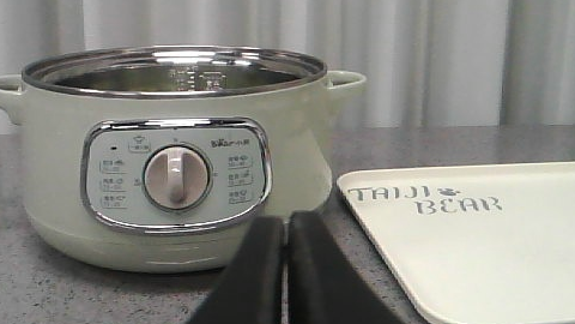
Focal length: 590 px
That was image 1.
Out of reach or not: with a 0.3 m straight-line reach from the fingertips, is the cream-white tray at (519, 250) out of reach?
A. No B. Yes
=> B
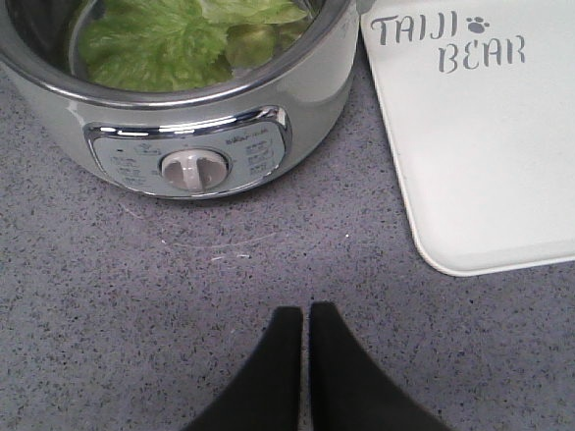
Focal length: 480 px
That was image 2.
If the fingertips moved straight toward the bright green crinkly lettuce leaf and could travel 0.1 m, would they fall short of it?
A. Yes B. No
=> A
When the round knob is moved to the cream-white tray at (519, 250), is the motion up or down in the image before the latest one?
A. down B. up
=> A
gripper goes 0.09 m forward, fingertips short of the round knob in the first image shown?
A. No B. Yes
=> B
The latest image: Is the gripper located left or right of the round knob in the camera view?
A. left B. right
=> B
